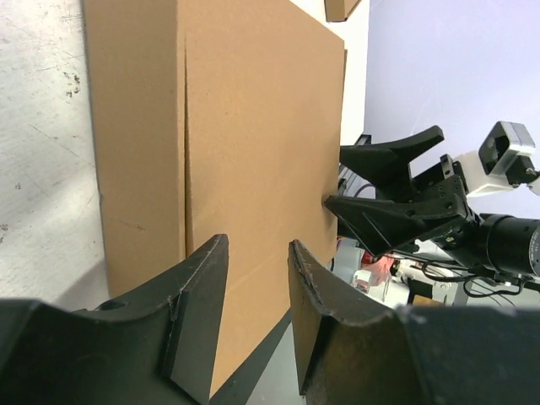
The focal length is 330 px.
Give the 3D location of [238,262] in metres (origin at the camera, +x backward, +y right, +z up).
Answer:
(-0.214, -0.019, -0.036)

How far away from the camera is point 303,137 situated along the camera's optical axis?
0.276m

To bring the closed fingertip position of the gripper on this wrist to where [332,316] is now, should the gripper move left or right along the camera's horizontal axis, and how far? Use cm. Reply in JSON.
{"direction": "right", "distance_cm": 1.7}

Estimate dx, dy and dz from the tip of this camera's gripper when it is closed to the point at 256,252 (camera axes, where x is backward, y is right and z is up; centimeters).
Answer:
(-8.5, -0.3, -1.6)

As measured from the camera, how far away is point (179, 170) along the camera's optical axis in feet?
0.516

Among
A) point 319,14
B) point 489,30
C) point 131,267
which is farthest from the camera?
point 489,30

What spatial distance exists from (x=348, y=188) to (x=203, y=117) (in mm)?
596

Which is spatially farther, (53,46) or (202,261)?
(53,46)

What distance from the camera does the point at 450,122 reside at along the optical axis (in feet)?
2.347

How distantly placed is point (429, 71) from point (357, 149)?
1.428 ft

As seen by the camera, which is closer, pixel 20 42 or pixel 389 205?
pixel 20 42

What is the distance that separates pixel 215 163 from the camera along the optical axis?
0.178m

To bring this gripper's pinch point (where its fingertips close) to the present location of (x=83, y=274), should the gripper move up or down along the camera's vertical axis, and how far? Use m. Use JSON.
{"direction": "down", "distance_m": 0.022}

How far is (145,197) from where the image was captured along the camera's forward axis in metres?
0.170

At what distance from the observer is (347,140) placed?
654 mm

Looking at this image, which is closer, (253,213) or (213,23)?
(213,23)

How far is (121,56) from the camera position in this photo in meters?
0.155

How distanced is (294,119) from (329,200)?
11.3 centimetres

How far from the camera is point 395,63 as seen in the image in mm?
704

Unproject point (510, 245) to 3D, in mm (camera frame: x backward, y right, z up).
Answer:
(-311, 230, -38)

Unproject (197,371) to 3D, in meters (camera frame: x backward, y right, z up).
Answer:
(-0.097, -0.021, -0.049)

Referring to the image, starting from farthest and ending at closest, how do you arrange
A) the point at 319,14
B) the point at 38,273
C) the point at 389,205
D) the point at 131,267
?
the point at 319,14, the point at 389,205, the point at 131,267, the point at 38,273

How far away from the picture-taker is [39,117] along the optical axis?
6.04 inches

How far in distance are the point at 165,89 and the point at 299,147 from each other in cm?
14.2

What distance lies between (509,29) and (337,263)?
562 millimetres

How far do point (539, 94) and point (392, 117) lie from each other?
0.877ft

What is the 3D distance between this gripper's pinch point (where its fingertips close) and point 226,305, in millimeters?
74
